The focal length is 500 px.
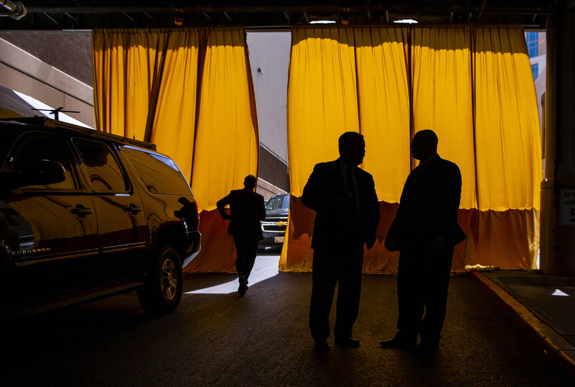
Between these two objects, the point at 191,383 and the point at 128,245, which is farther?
the point at 128,245

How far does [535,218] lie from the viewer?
9.88 metres

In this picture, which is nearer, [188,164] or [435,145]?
[435,145]

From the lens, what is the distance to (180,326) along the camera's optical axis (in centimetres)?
548

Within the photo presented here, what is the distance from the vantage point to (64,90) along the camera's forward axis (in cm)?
1560

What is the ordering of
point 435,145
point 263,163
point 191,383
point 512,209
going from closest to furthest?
point 191,383, point 435,145, point 512,209, point 263,163

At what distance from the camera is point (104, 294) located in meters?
4.76

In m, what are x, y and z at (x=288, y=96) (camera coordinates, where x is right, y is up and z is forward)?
(0.03, 2.02, 10.49)

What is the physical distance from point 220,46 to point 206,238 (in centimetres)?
404

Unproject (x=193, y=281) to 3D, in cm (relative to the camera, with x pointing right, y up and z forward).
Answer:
(-171, -160, 916)

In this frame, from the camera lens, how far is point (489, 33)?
33.5 feet

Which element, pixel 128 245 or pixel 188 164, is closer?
pixel 128 245

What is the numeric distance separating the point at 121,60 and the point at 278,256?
247 inches

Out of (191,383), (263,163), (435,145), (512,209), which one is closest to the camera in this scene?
(191,383)

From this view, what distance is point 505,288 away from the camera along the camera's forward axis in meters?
7.28

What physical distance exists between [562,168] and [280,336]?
6.73m

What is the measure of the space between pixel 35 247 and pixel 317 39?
7.97 metres

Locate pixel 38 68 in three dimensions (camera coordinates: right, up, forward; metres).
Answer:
(-7.04, 3.53, 14.16)

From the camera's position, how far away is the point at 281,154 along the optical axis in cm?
3703

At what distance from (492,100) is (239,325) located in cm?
728

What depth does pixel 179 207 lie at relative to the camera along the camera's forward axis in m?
6.58

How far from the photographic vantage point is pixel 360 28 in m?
10.5

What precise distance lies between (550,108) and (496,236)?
2.60 meters
